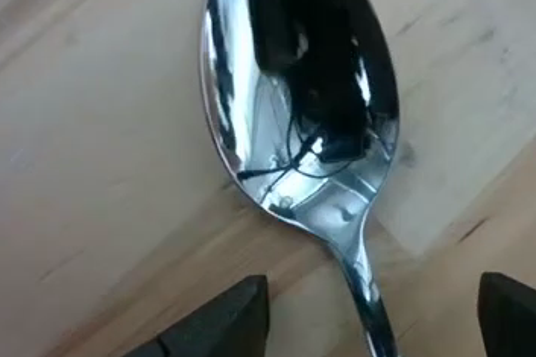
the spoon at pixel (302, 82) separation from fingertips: 1.9 in
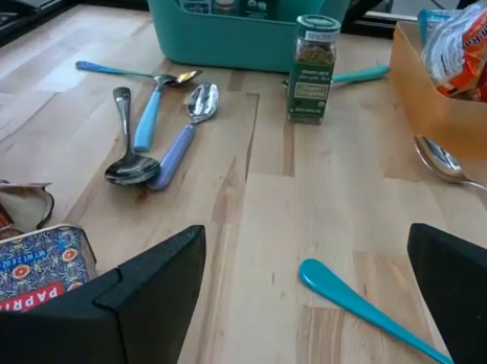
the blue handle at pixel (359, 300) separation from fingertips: 5.5 in
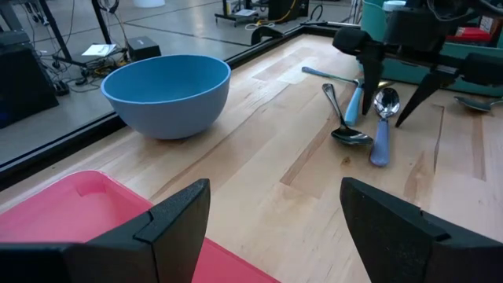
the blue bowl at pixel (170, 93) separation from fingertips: 12.2 in
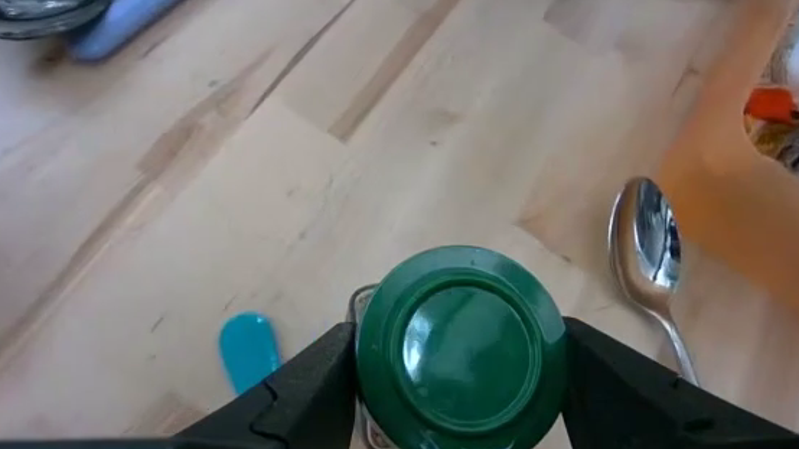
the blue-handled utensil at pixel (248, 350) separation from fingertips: 4.2 in
